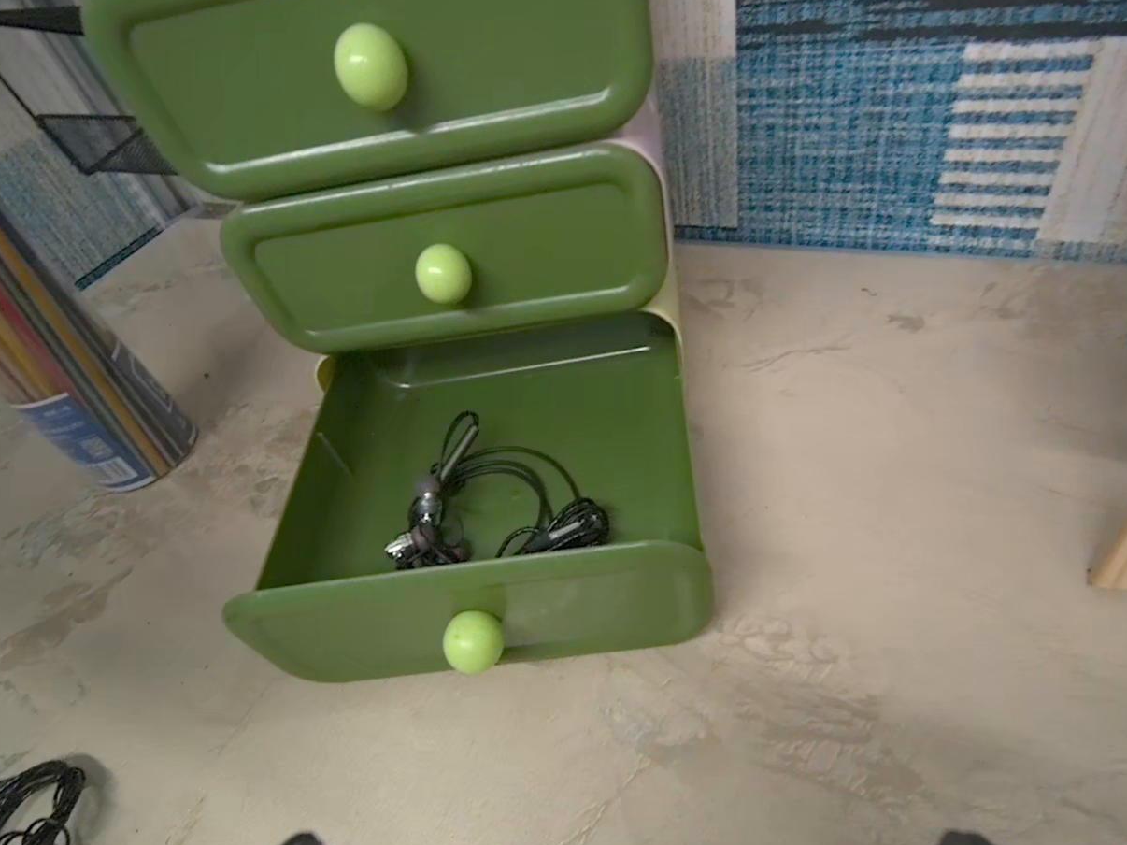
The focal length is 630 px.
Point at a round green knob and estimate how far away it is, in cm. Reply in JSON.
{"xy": [366, 55], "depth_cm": 22.0}
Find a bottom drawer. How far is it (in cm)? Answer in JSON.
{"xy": [572, 390], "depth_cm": 40.1}
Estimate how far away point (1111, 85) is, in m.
0.371
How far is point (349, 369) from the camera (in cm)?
37.7
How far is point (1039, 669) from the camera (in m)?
0.257
